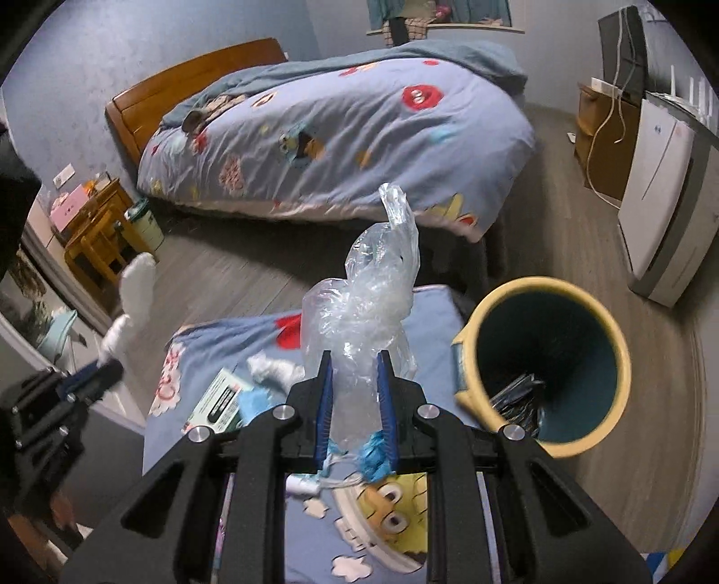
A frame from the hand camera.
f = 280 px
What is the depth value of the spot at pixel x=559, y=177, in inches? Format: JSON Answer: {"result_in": 39.0}
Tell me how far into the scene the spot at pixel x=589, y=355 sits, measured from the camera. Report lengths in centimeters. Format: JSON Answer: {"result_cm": 31.7}
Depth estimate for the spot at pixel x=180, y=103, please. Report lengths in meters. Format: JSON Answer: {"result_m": 1.187}
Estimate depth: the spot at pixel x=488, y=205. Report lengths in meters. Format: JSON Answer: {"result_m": 0.343}
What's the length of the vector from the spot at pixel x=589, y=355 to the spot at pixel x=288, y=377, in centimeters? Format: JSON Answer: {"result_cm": 46.2}
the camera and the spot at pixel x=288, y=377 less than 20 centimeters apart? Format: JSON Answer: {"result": false}
